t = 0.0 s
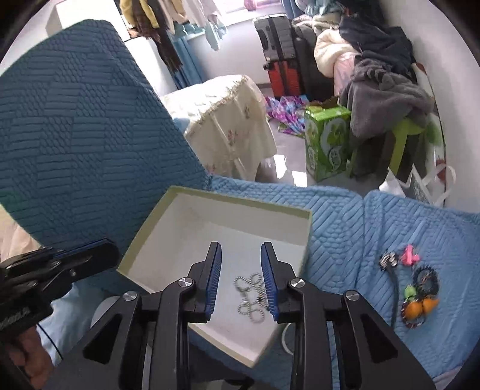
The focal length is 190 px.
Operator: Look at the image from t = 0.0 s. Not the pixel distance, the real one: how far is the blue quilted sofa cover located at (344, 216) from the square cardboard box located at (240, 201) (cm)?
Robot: 18.9
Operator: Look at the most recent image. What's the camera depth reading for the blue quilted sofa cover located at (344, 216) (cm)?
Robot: 28.5
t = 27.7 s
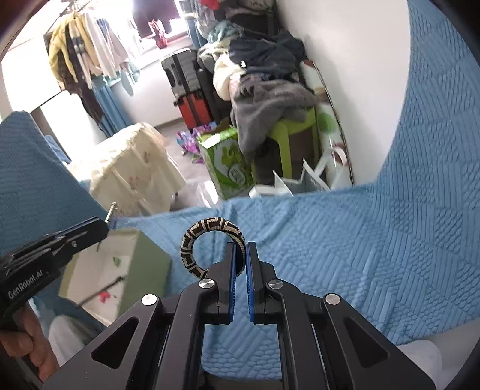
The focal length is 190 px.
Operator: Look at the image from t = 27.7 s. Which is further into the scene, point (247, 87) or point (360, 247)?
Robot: point (247, 87)
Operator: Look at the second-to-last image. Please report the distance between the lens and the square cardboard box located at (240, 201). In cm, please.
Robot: 25.3
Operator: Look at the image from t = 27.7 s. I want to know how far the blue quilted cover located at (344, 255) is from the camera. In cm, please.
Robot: 28.2
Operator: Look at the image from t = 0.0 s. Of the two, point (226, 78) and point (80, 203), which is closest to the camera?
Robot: point (80, 203)
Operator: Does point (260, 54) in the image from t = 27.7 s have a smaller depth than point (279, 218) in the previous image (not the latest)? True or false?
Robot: False.
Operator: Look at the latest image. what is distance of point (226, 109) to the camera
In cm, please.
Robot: 135.2
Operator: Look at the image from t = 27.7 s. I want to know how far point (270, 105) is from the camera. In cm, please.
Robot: 53.5
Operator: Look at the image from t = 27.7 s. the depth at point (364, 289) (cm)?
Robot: 22.9
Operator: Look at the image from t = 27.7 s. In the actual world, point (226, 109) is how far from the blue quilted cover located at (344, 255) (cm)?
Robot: 138.0
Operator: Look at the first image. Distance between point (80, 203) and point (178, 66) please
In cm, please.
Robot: 167.0
